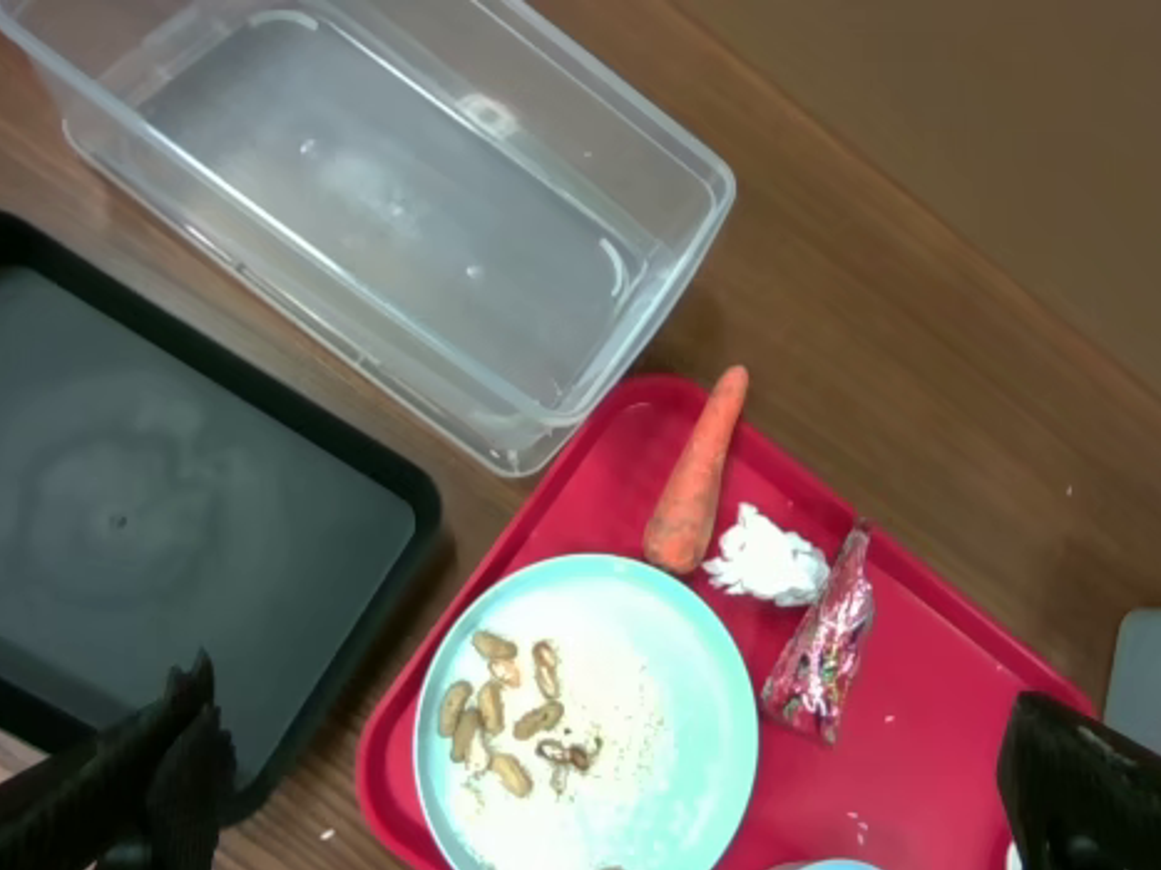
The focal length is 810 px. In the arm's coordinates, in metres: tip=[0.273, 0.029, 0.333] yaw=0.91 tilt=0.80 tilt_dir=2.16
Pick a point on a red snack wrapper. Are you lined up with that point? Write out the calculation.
Red snack wrapper: at (816, 667)
Where the gripper would land if lowered straight down: (404, 699)
Offset right in the image ≈ 0.238 m
Offset up in the image ≈ 0.019 m
Image right, in the arm's axes = (cos(yaw), sin(yaw)) = (cos(0.91), sin(0.91)) = (0.614, 0.790)
Image up, in the arm's axes = (-sin(yaw), cos(yaw)) = (-0.790, 0.614)
Move = offset right * image right + offset up * image up = 0.238 * (0.614, 0.790) + 0.019 * (-0.790, 0.614) = (0.131, 0.200) m
New position = tip + move = (0.273, 0.029) + (0.131, 0.200) = (0.404, 0.229) m
Length of the move = sqrt(0.131^2 + 0.200^2) = 0.239 m
Lined up (within 0.02 m)? 0.239 >= 0.02, so no
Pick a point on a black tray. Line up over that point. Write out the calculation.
Black tray: at (103, 510)
Where the gripper would land if lowered straight down: (404, 699)
Offset right in the image ≈ -0.150 m
Offset up in the image ≈ 0.086 m
Image right, in the arm's axes = (cos(yaw), sin(yaw)) = (cos(0.91), sin(0.91)) = (0.614, 0.790)
Image up, in the arm's axes = (-sin(yaw), cos(yaw)) = (-0.790, 0.614)
Move = offset right * image right + offset up * image up = -0.150 * (0.614, 0.790) + 0.086 * (-0.790, 0.614) = (-0.160, -0.066) m
New position = tip + move = (0.273, 0.029) + (-0.160, -0.066) = (0.113, -0.037) m
Length of the move = sqrt((-0.160)^2 + (-0.066)^2) = 0.173 m
Lined up to begin with (within 0.02 m)? 0.173 >= 0.02, so no
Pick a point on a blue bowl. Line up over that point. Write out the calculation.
Blue bowl: at (605, 592)
Where the gripper would land if lowered straight down: (404, 699)
Offset right in the image ≈ 0.103 m
Offset up in the image ≈ 0.058 m
Image right, in the arm's axes = (cos(yaw), sin(yaw)) = (cos(0.91), sin(0.91)) = (0.614, 0.790)
Image up, in the arm's axes = (-sin(yaw), cos(yaw)) = (-0.790, 0.614)
Move = offset right * image right + offset up * image up = 0.103 * (0.614, 0.790) + 0.058 * (-0.790, 0.614) = (0.017, 0.117) m
New position = tip + move = (0.273, 0.029) + (0.017, 0.117) = (0.290, 0.146) m
Length of the move = sqrt(0.017^2 + 0.117^2) = 0.118 m
Lined up to begin with (within 0.02 m)? 0.118 >= 0.02, so no
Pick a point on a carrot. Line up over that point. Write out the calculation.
Carrot: at (677, 535)
Where the gripper would land if lowered straight down: (404, 699)
Offset right in the image ≈ 0.140 m
Offset up in the image ≈ 0.089 m
Image right, in the arm's axes = (cos(yaw), sin(yaw)) = (cos(0.91), sin(0.91)) = (0.614, 0.790)
Image up, in the arm's axes = (-sin(yaw), cos(yaw)) = (-0.790, 0.614)
Move = offset right * image right + offset up * image up = 0.140 * (0.614, 0.790) + 0.089 * (-0.790, 0.614) = (0.016, 0.165) m
New position = tip + move = (0.273, 0.029) + (0.016, 0.165) = (0.289, 0.194) m
Length of the move = sqrt(0.016^2 + 0.165^2) = 0.166 m
Lined up to begin with (within 0.02 m)? 0.166 >= 0.02, so no
